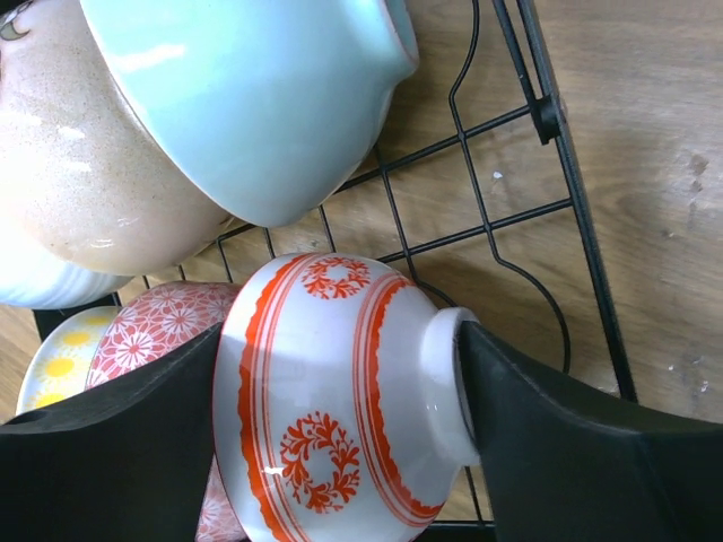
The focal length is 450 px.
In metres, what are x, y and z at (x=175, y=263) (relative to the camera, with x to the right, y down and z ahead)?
(-0.086, -0.004, 0.200)

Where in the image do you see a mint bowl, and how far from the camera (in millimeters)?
(260, 102), 117 millimeters

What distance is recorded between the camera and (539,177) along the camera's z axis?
0.589 ft

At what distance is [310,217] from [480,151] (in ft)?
0.312

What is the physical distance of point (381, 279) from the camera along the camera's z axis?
0.132 meters

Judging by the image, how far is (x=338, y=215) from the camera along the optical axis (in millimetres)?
229

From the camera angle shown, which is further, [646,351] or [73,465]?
[646,351]

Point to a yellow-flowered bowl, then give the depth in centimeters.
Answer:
(51, 361), 18.8 centimeters

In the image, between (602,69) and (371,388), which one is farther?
(602,69)

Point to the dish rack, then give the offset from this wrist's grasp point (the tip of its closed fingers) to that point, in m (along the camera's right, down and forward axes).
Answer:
(546,116), offset (0.056, -0.063, -0.027)

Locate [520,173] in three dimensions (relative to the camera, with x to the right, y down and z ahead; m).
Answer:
(0.064, -0.041, 0.183)

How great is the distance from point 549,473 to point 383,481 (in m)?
0.047

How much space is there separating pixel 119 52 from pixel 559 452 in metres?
0.126

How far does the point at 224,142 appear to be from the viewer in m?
0.119

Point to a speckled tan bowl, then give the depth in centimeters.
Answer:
(79, 192), 15.0 centimeters

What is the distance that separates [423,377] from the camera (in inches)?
4.60

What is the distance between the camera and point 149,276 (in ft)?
1.019

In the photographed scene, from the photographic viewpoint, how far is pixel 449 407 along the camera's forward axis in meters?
0.113

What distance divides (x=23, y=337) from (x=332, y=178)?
426 mm

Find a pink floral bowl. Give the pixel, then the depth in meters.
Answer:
(158, 328), 0.161 meters

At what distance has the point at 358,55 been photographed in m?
0.123

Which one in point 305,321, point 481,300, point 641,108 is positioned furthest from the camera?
point 481,300
